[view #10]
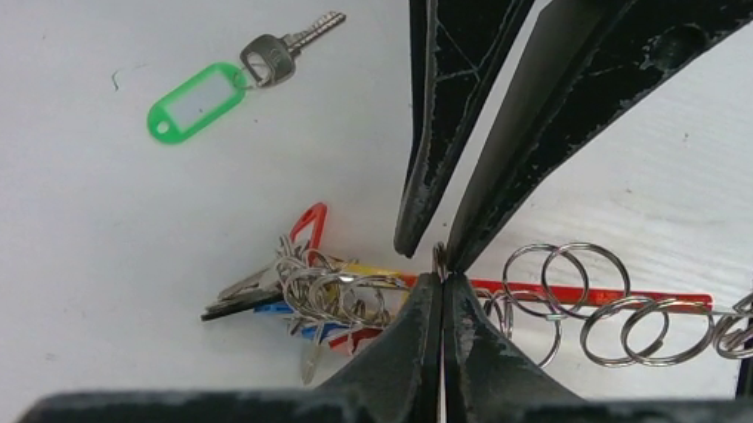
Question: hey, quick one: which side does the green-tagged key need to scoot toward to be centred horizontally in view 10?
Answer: right

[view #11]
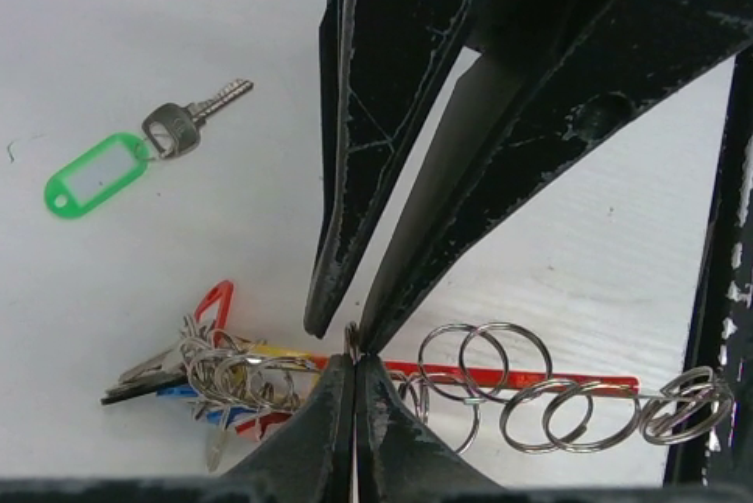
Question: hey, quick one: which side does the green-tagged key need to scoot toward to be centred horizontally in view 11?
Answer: right

